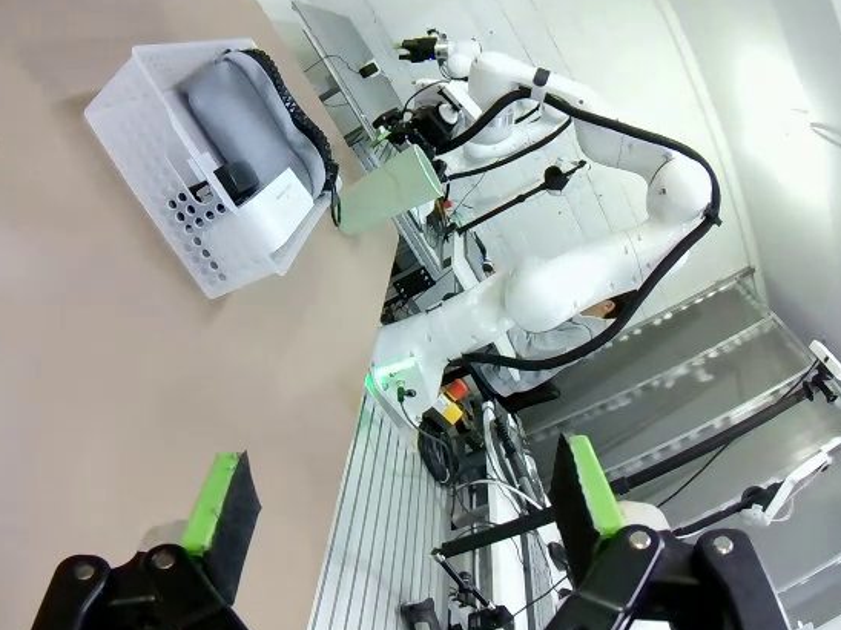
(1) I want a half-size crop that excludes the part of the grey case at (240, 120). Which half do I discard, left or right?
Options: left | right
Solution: left
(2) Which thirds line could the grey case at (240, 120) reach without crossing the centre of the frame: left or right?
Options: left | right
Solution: left
